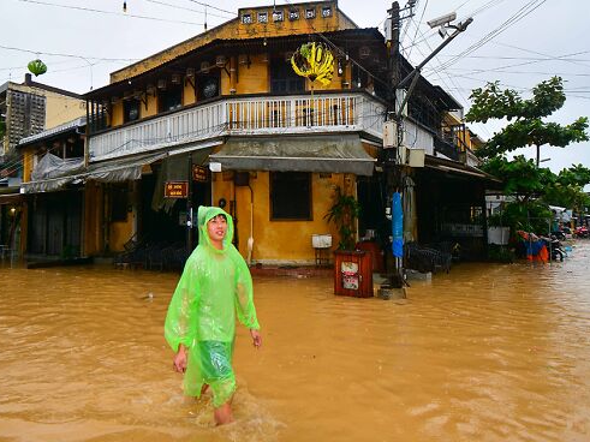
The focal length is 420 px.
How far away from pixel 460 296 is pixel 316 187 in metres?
4.39

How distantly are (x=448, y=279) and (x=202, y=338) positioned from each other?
915 cm

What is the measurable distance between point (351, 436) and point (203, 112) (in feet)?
32.9

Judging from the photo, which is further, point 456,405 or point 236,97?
point 236,97

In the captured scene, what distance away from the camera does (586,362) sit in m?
4.32

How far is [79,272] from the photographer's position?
12.0 metres

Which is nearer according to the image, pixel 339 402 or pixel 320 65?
pixel 339 402

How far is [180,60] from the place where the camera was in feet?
38.7

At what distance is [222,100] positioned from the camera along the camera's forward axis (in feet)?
35.6

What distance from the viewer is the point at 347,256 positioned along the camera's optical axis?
26.4 feet

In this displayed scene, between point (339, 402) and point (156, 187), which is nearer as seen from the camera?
point (339, 402)

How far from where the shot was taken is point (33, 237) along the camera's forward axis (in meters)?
18.0

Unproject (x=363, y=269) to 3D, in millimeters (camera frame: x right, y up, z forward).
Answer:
(1243, -897, 7895)

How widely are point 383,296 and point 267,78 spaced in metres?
6.95

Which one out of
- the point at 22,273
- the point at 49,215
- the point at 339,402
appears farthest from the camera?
the point at 49,215

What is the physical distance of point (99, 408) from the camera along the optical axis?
2.97 meters

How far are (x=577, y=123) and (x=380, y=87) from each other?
8.23 meters

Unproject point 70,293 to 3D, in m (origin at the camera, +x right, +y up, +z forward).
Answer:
(-4.59, -1.48, 8.18)

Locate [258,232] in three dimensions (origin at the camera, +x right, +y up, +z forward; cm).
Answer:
(-96, -30, 1095)

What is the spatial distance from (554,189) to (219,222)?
16.6 metres

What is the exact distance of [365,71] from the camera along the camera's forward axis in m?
10.8

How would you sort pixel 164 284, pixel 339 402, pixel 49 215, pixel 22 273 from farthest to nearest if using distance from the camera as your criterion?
pixel 49 215 > pixel 22 273 > pixel 164 284 > pixel 339 402

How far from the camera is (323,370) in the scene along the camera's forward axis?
13.0 feet
